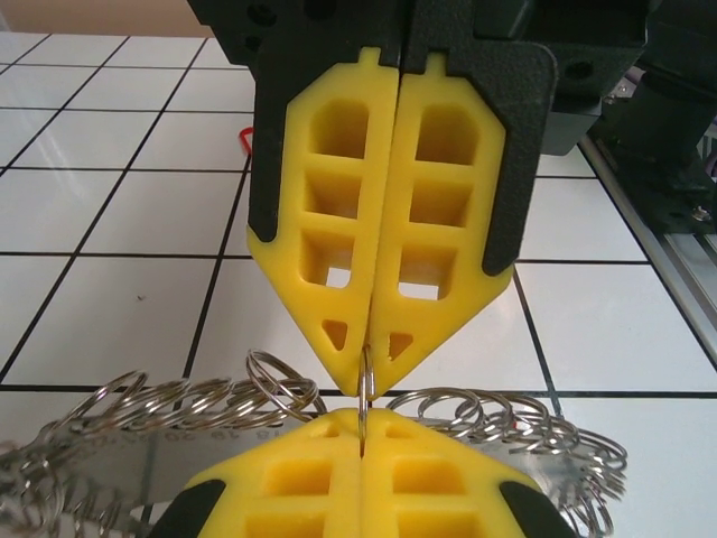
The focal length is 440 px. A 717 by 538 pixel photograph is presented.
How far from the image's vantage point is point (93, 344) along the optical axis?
25.5 cm

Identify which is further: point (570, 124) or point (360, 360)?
point (570, 124)

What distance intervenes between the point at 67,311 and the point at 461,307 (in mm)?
272

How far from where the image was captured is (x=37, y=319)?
0.871ft

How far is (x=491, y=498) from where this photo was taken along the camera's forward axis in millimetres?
61

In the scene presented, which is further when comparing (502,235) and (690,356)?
(690,356)

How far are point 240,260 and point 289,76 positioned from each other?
0.232 meters

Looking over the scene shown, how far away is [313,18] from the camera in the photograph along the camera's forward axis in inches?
3.19

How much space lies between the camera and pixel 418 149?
8.8 cm

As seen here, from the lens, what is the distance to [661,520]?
198mm

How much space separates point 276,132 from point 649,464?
9.39 inches

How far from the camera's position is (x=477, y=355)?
25.5 centimetres

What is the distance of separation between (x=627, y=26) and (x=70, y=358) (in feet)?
0.942

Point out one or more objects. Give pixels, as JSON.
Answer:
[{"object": "keyring", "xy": [169, 407]}]

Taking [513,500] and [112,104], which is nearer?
[513,500]

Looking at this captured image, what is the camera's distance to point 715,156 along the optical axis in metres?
0.380

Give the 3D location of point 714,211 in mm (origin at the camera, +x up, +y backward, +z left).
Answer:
(47, -339, -277)

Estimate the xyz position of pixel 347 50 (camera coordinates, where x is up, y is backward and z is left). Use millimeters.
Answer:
(40, -80, 2)
